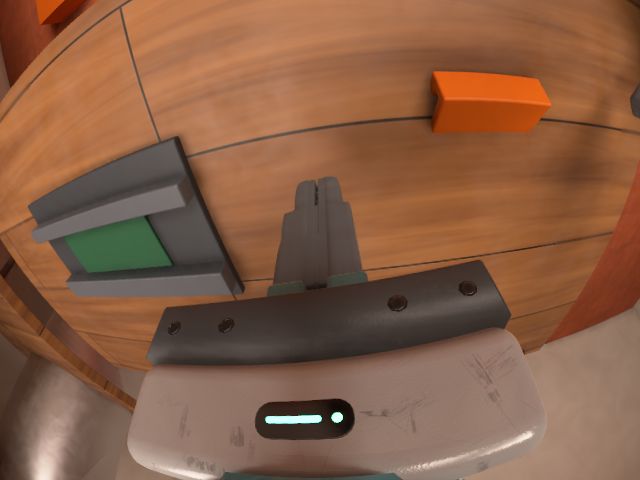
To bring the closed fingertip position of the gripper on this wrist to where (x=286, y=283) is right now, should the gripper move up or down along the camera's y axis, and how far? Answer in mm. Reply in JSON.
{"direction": "down", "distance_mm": 36}

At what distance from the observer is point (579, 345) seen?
5.986 ft

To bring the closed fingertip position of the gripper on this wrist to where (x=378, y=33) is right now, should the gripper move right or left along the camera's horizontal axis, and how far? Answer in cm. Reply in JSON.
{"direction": "right", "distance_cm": 3.6}

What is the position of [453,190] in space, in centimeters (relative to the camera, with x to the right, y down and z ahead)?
(10.9, -4.0, 20.3)

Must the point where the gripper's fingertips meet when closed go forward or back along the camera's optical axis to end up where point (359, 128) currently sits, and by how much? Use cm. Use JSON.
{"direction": "forward", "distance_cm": 2.6}

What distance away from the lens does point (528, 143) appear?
6.68 inches

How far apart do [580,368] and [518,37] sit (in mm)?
3240

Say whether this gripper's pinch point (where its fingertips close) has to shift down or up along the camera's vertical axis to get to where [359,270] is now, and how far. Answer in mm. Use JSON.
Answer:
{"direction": "down", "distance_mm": 32}

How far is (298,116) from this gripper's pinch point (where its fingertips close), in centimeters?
6.8

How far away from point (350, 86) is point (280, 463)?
0.188 metres

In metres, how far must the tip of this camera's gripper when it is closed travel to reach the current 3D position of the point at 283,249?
0.059

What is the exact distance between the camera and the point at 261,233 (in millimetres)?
238

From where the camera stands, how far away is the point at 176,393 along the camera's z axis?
5.1 cm

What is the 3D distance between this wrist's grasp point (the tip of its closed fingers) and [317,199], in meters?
0.022

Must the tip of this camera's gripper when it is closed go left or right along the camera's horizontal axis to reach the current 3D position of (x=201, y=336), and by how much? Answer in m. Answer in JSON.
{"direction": "left", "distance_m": 0.032}

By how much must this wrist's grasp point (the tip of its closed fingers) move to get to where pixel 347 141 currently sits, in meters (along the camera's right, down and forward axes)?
(0.018, -0.047, 0.032)

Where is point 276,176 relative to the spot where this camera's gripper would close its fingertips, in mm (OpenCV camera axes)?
(-34, -26, 51)

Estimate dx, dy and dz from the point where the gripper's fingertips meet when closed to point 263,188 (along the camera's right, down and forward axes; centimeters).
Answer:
(-4.5, -1.8, 5.8)

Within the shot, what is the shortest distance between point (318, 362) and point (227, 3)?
0.199m

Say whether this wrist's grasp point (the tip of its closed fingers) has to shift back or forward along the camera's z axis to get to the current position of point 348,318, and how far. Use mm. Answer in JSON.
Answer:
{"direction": "back", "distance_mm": 91}
